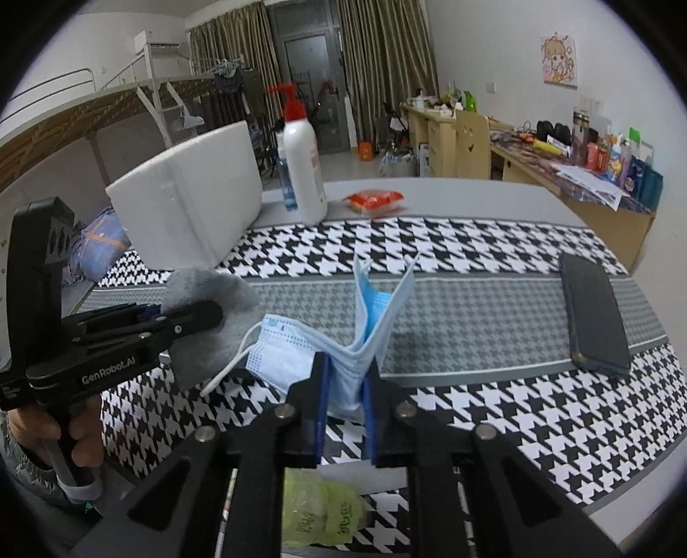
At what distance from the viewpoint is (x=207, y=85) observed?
204.4 cm

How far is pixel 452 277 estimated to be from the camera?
0.246m

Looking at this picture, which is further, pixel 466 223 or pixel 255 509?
pixel 466 223

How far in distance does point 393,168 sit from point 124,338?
2.539 meters

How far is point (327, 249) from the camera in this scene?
1.011 ft

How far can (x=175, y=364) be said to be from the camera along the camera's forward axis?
150 mm

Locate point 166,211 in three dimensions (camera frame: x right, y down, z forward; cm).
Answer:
(-21.1, -9.7, 25.1)

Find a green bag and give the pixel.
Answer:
(322, 515)

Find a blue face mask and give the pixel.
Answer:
(365, 317)

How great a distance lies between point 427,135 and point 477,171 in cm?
158.7

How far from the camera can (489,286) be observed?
232mm

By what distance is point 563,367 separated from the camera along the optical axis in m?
0.153

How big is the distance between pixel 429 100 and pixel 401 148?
0.752 m

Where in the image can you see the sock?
[240,309]

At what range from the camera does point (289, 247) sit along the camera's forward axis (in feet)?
1.058

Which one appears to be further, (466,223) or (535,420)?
(466,223)

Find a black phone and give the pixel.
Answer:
[594,317]

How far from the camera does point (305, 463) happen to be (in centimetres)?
6.1

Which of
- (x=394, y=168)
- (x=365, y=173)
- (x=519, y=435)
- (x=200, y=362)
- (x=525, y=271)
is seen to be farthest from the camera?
(x=365, y=173)

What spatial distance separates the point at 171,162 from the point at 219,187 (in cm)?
8.9

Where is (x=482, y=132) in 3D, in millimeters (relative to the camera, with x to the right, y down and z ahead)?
(515, -595, 748)
